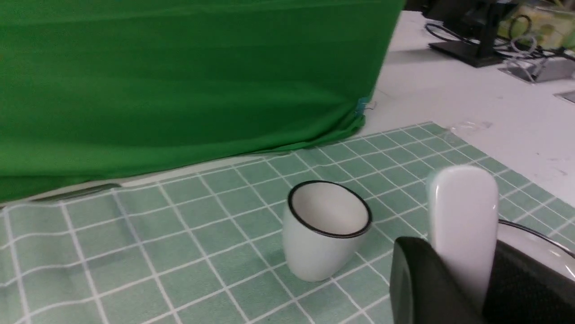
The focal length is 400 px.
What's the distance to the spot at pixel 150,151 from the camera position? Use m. 0.453 meters
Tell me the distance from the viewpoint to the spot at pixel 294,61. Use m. 0.510 meters
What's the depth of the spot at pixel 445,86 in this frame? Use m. 0.952 meters
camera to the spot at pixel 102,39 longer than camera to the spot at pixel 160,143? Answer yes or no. no
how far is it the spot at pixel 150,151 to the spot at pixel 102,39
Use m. 0.131 meters
